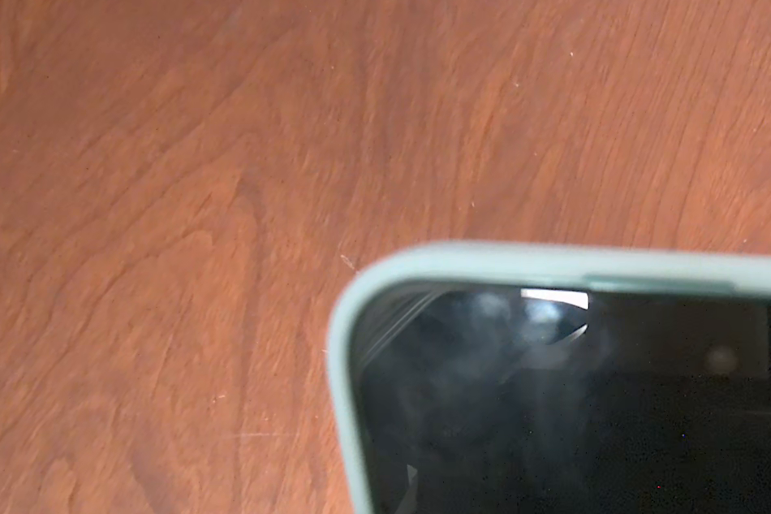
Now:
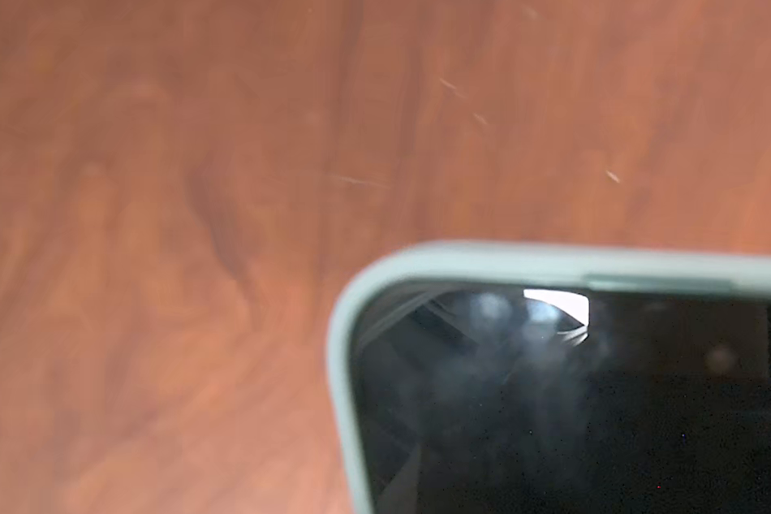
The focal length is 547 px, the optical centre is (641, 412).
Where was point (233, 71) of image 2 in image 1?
[162, 379]
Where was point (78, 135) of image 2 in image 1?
[49, 446]
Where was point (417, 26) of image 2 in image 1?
[299, 319]
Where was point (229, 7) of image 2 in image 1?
[157, 336]
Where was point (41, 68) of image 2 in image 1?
[23, 406]
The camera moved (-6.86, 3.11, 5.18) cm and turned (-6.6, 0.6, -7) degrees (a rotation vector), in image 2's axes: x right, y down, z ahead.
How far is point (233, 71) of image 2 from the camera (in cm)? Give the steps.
Same point in image 1: (162, 379)
Lens distortion: small, but non-square pixels can throw off triangulation
Depth by eye: about 15.3 cm
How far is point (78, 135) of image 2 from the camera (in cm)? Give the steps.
Same point in image 1: (49, 446)
Lens distortion: small, but non-square pixels can throw off triangulation
Depth by eye: about 14.5 cm
